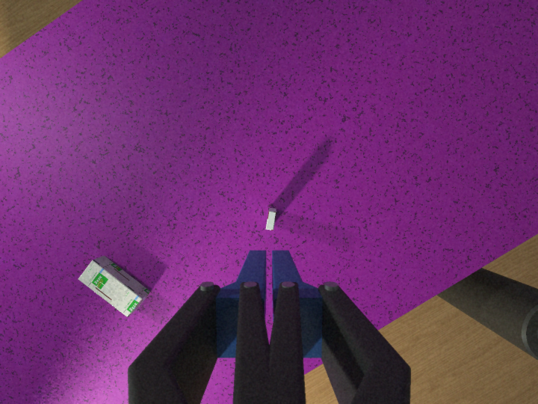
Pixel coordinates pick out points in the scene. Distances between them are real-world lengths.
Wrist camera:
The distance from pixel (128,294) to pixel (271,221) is 0.217m.
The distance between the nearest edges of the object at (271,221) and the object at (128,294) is 0.193m.
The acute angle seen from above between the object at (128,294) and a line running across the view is 38 deg.
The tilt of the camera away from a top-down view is 3 deg.
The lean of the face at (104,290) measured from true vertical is 90 deg.
